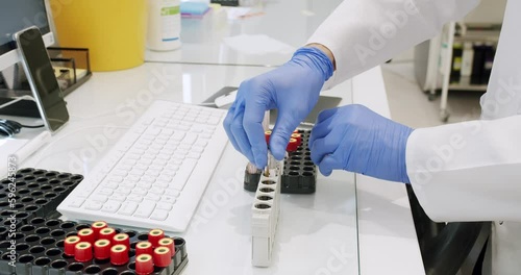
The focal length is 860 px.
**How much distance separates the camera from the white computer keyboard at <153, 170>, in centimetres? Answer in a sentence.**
The z-distance from the camera to the white computer keyboard at <153, 170> is 108.5 centimetres.

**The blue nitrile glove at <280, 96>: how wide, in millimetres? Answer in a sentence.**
The physical width of the blue nitrile glove at <280, 96> comes out to 85 millimetres.

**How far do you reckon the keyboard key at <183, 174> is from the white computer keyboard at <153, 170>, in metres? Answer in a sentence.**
The real-world distance between the keyboard key at <183, 174> and the white computer keyboard at <153, 170> is approximately 0.038 metres.

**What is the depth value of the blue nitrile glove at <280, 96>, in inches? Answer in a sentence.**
The camera sees the blue nitrile glove at <280, 96> at a depth of 43.1 inches.

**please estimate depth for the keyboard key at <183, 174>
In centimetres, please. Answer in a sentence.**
From the viewpoint of this photo, the keyboard key at <183, 174> is 108.5 centimetres away.

